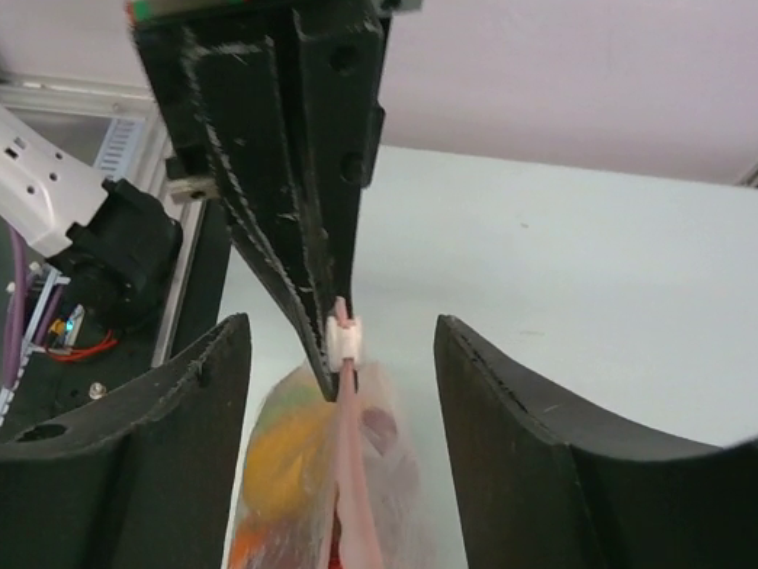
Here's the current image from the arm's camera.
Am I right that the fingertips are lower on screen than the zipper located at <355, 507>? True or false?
false
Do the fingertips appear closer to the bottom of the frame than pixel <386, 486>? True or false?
false
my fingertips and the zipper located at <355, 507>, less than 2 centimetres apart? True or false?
false
